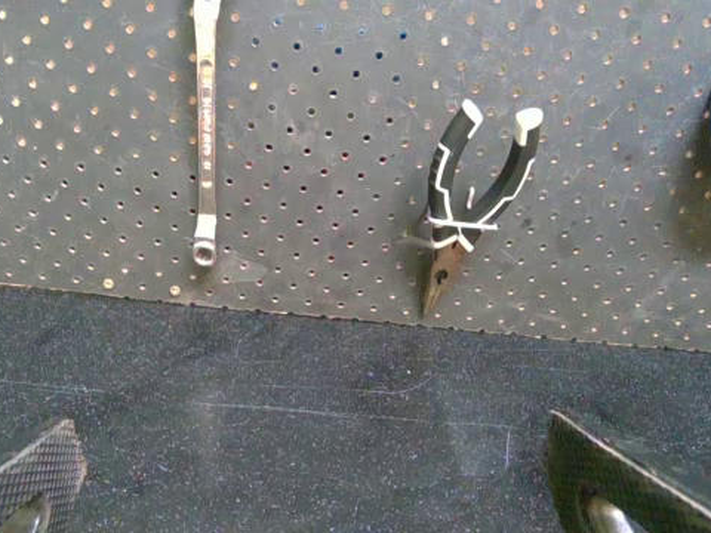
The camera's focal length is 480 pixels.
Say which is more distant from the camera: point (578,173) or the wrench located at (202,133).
point (578,173)
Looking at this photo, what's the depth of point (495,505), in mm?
265 mm
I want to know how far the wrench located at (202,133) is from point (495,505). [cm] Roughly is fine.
28 cm
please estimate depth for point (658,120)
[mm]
335 mm
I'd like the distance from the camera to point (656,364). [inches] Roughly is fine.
16 in
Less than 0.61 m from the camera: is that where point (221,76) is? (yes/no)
yes
